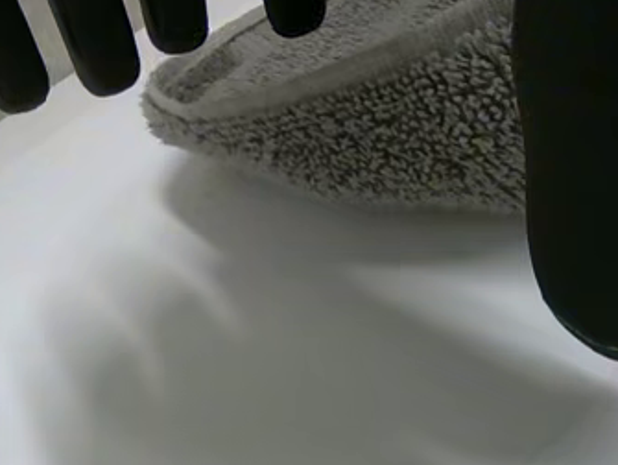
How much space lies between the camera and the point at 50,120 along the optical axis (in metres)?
0.50

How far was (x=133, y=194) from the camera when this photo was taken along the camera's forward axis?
33.7cm

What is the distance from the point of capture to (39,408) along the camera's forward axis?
23.2 cm

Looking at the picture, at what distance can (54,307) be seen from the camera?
280mm

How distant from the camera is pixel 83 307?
27.1 centimetres

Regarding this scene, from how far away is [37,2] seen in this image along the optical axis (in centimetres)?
55.9

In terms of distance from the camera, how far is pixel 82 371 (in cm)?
24.0

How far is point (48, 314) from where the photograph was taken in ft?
0.91
